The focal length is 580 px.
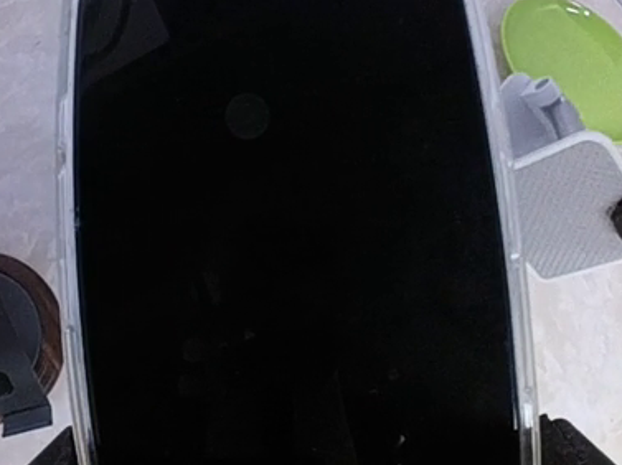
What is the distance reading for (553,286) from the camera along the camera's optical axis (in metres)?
0.36

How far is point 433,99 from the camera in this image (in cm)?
8.9

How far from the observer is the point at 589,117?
417 millimetres

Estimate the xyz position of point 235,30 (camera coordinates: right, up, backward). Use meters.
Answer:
(-0.012, 0.032, -0.088)

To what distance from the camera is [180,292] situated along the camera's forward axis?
85mm

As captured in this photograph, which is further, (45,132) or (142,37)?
(45,132)

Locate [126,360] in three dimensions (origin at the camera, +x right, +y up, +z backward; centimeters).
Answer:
(-2.7, -1.9, -8.3)

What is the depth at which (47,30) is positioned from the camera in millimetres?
351

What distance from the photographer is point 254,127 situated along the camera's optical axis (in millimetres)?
87

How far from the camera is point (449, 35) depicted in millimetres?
90

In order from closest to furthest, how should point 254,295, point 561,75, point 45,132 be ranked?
point 254,295
point 45,132
point 561,75

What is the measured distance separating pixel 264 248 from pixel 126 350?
0.03 m

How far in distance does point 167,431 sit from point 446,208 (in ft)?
0.18

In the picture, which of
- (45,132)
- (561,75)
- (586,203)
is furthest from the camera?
(561,75)

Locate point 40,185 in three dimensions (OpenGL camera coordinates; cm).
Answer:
(-15.7, 2.5, -31.4)

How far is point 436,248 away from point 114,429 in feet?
0.18

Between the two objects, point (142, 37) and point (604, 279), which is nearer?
point (142, 37)

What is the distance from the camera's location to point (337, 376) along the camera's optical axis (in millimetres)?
85

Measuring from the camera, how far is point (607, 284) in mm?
372

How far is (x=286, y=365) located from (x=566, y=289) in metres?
0.33

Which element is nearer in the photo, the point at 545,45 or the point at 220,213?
the point at 220,213

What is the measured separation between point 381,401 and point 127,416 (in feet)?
0.12
